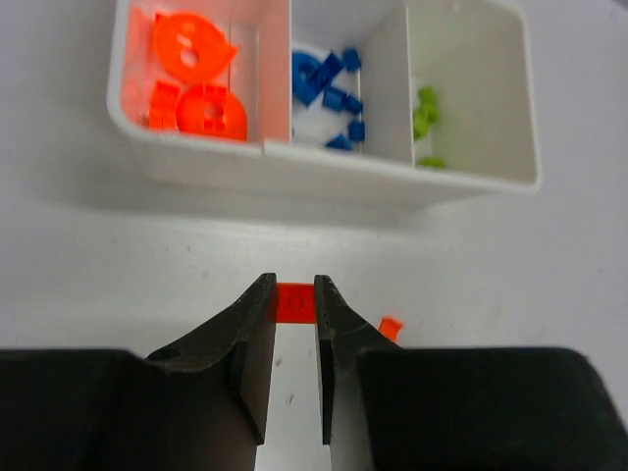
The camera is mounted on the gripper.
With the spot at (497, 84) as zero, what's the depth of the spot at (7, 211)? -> -8.0 cm
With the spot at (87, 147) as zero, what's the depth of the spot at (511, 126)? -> 4.9 cm
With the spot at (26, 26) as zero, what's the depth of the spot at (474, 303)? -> 12.4 cm
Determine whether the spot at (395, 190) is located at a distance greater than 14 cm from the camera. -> Yes
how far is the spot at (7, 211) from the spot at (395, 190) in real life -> 22.8 cm
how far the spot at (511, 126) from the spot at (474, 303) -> 15.8 cm
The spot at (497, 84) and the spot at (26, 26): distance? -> 31.7 cm
